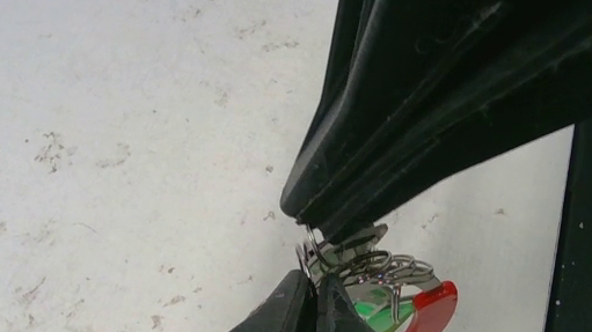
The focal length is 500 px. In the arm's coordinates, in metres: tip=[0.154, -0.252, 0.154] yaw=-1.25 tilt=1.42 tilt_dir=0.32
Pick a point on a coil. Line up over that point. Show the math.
Coil: at (390, 271)
Going straight down, the gripper lands at: (316, 280)
Error right in the picture: about 0.024 m
Error up in the picture: about 0.010 m
Picture right, in the arm's axes = (cos(yaw), sin(yaw)) = (cos(-1.25), sin(-1.25)) = (0.315, -0.949)
Picture up, in the arm's axes = (-sin(yaw), cos(yaw)) = (0.949, 0.315)
Move = error right * picture right + error up * picture up = 0.024 * (0.315, -0.949) + 0.010 * (0.949, 0.315) = (0.017, -0.020) m
Goal = tip + move = (0.154, -0.252) + (0.017, -0.020) = (0.171, -0.272) m
Length of the move = sqrt(0.017^2 + (-0.020)^2) = 0.026 m
Already lined up (within 0.02 m)? 0.026 >= 0.02, so no
